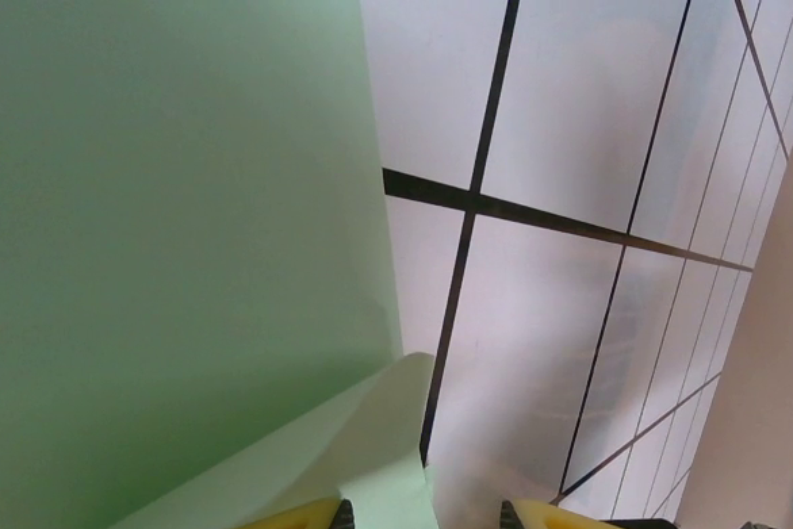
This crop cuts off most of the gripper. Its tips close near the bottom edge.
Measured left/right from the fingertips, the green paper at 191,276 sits 3 centimeters left.
